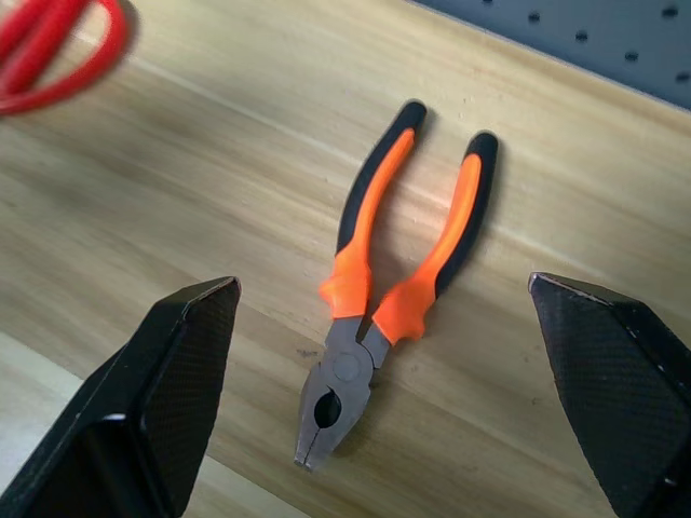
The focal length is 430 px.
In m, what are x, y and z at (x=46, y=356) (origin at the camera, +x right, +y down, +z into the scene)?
(-0.121, 0.042, 0.173)

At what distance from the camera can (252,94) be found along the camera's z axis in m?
0.22

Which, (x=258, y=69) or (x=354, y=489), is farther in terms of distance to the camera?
(x=258, y=69)

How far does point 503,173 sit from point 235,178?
128 millimetres

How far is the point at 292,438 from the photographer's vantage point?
166mm

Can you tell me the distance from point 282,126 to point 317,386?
0.413ft

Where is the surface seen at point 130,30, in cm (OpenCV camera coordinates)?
(-11.3, -12.1, 22.7)

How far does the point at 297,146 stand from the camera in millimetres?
207

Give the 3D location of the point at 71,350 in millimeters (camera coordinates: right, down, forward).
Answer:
(-111, 39, 174)

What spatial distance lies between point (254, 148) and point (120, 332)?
10.2cm

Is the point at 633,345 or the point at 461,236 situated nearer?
the point at 633,345

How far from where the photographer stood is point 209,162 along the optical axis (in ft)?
0.66

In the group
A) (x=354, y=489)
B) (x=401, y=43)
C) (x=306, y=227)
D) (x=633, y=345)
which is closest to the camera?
(x=633, y=345)

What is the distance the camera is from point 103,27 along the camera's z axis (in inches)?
8.96

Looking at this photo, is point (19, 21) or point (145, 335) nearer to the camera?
point (145, 335)

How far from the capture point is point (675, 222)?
0.20 m

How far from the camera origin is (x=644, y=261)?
0.19m

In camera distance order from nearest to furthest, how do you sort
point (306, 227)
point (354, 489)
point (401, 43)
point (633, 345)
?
point (633, 345) → point (354, 489) → point (306, 227) → point (401, 43)

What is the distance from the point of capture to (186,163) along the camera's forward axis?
0.20m

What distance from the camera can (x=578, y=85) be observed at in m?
0.22

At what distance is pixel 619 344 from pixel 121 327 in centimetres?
17.5

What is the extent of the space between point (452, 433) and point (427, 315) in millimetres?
48

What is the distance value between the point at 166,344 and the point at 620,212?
21.1 centimetres
